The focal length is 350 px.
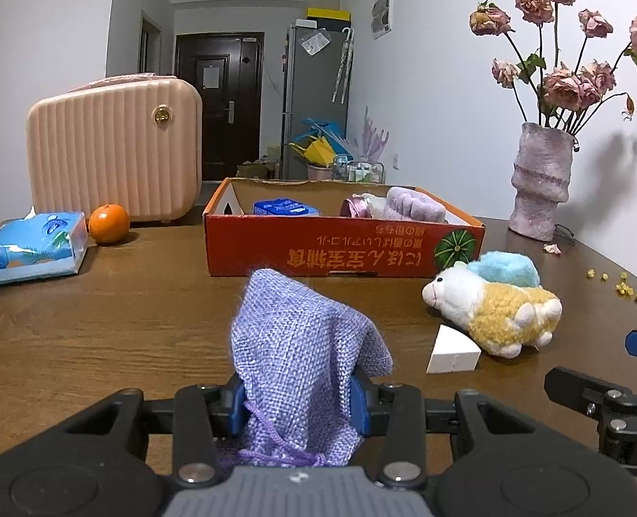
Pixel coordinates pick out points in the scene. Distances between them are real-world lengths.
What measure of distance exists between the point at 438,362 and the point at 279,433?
0.594ft

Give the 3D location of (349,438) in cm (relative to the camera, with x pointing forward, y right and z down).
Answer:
(11.9, 1.2, 6.7)

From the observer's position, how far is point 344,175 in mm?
2164

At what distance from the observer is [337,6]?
3.09 metres

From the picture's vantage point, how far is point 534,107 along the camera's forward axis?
86.8 centimetres

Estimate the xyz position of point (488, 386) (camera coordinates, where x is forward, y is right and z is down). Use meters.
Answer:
(0.241, 0.135, 0.098)

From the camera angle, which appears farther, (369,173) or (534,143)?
(369,173)

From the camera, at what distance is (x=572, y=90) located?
40.8 centimetres

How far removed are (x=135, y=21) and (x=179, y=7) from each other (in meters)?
1.61

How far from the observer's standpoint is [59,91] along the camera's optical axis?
199.8 centimetres

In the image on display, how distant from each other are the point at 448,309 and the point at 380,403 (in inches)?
9.03

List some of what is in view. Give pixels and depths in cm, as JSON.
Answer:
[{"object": "blue tissue pack", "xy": [33, 247], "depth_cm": 31.6}, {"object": "purple woven drawstring pouch", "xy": [303, 360], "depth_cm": 12.1}, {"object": "pink suitcase", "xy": [115, 149], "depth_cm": 46.4}, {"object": "orange cardboard box", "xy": [340, 247], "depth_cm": 38.4}]

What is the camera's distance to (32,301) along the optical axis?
292 mm

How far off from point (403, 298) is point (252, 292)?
24.0 centimetres

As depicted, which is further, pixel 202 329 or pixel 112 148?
pixel 112 148

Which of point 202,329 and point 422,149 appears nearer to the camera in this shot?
point 202,329

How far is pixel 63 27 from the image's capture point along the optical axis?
1.78 m

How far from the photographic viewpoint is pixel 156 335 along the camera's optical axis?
27.1 centimetres
